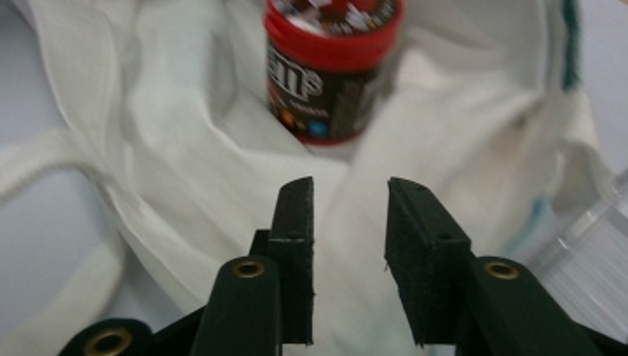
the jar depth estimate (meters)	0.16
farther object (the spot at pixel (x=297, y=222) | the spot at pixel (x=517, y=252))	spot at pixel (x=517, y=252)
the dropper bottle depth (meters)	dropper bottle not visible
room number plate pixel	not in this picture
